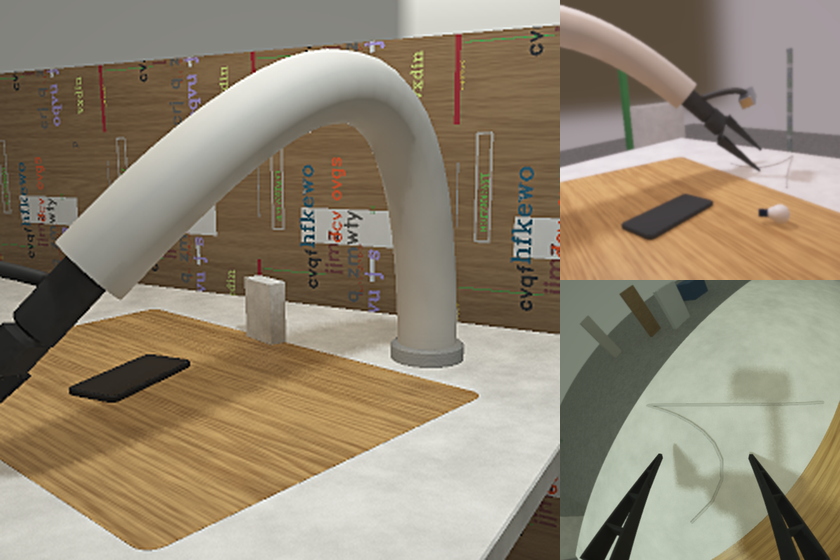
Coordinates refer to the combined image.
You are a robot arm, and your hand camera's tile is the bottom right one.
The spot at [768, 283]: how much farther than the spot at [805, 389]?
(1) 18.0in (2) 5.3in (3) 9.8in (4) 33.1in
2
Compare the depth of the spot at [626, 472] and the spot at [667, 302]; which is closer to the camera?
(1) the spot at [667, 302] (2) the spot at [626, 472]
2
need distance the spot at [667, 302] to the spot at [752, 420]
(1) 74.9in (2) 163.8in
1
